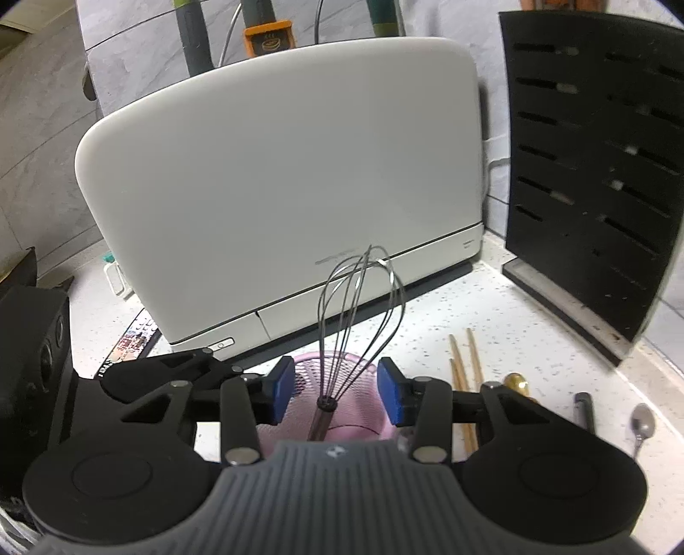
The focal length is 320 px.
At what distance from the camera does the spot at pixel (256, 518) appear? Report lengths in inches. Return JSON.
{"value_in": 1.6}
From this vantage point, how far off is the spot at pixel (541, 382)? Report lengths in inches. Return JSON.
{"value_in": 9.7}
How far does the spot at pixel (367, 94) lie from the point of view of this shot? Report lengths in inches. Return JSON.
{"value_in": 9.1}
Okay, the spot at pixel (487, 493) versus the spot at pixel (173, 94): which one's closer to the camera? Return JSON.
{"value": "spot at pixel (487, 493)"}
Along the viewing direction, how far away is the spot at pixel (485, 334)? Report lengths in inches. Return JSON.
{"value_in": 12.2}
